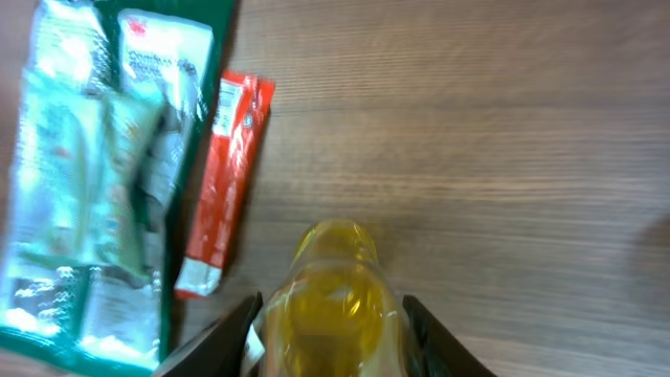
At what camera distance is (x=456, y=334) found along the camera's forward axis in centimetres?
20.3

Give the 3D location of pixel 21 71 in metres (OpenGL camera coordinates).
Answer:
(-0.231, 0.086, -0.250)

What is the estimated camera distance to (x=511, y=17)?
0.595 ft

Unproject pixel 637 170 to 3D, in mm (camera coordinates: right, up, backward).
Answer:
(160, 9, -176)

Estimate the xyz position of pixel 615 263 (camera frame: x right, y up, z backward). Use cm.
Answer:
(15.4, -4.1, -18.2)

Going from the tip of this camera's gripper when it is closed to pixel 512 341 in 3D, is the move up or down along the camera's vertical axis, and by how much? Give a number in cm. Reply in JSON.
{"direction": "down", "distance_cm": 5.6}

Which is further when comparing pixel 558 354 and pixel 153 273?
pixel 153 273

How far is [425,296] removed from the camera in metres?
0.205

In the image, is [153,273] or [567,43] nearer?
[567,43]

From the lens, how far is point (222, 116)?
21.1cm

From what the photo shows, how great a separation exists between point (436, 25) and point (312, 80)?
0.077 meters

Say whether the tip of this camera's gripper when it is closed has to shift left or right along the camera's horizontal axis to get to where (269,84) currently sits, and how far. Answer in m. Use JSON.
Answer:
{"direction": "left", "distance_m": 0.038}

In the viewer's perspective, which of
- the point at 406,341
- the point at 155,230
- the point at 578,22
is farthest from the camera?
the point at 155,230

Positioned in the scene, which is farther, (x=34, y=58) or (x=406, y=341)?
(x=34, y=58)

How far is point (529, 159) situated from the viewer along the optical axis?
0.612ft

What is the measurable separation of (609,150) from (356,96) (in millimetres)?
139

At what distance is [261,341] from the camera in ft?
0.269

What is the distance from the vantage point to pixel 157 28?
208 mm

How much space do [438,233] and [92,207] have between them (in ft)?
0.668

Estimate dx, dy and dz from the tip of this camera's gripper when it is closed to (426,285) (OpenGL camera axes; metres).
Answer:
(0.057, -0.024, -0.110)

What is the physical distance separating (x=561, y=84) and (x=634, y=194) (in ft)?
0.228

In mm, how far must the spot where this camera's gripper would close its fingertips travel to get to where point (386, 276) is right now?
121

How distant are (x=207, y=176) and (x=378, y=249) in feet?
0.380

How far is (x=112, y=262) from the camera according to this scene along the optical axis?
0.682 feet

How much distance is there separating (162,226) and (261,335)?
0.160m

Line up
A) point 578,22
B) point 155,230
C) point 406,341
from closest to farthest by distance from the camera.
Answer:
point 406,341, point 578,22, point 155,230

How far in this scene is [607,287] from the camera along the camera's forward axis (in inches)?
7.25
